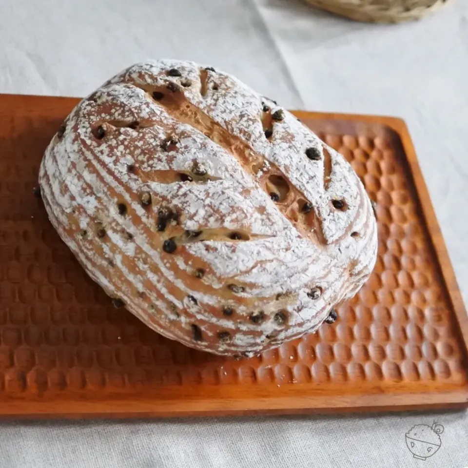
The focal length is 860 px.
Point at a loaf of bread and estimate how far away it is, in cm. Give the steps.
Position in the image: (207, 208)
Endpoints: (63, 126), (356, 291)
Size in the image = √((356 - 63)² + (291 - 126)²) = 336 px
Real size ≈ 18.5 cm
Depth = focal length × real size / size in the image = 860 × 18.5 / 336 = 47.4 cm
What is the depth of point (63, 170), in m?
0.479
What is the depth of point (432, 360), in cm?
53.4
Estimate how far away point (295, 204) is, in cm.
47.7
